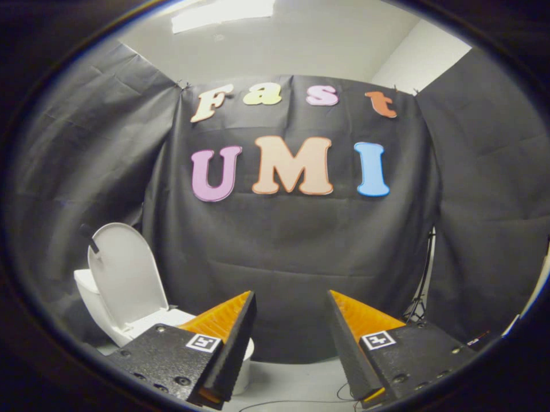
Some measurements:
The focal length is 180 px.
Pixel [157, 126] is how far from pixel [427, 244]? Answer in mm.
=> 1756 millimeters
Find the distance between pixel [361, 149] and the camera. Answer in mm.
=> 780 millimeters
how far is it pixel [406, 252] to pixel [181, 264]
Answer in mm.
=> 1101 millimeters
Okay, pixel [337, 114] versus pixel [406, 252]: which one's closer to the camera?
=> Pixel [406, 252]
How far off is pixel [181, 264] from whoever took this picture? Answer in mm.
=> 794 millimeters
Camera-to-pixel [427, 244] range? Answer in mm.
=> 705 millimeters
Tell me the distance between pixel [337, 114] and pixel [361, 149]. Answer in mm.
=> 263 millimeters
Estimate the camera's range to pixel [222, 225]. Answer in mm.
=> 799 millimeters
